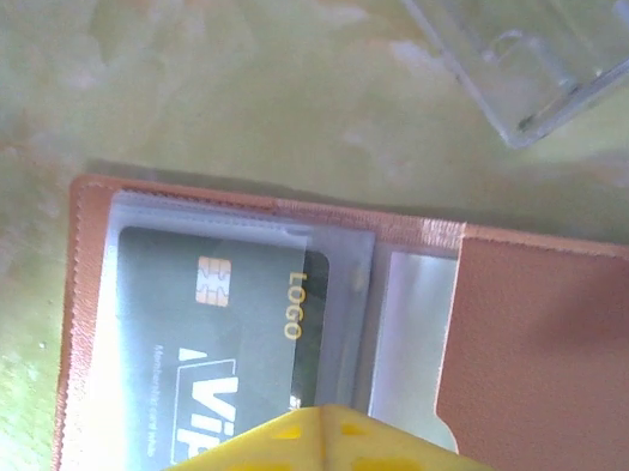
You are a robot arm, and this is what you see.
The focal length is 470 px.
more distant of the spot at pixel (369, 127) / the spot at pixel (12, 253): The spot at pixel (12, 253).
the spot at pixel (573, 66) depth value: 3.9 inches.
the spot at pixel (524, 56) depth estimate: 4.0 inches.
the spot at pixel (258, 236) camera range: 4.3 inches.
